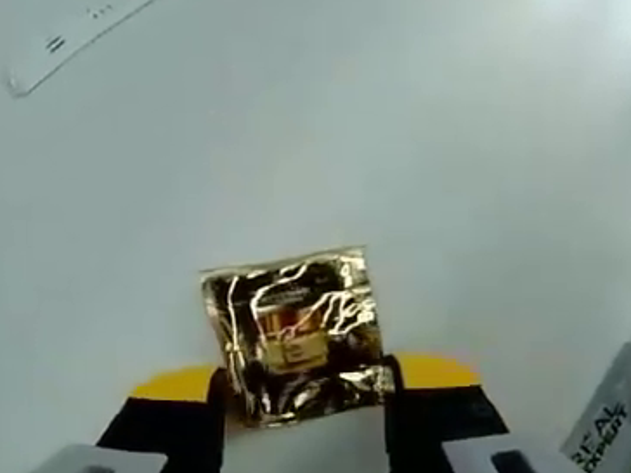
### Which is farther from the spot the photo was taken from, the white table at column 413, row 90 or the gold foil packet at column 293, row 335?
the white table

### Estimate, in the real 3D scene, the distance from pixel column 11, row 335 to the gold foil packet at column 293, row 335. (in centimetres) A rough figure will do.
13 centimeters

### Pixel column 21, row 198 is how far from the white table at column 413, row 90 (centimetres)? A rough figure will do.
21 centimeters

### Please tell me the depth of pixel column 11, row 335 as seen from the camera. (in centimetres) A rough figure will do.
12 centimeters

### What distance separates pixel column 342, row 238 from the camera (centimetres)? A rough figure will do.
15 centimeters

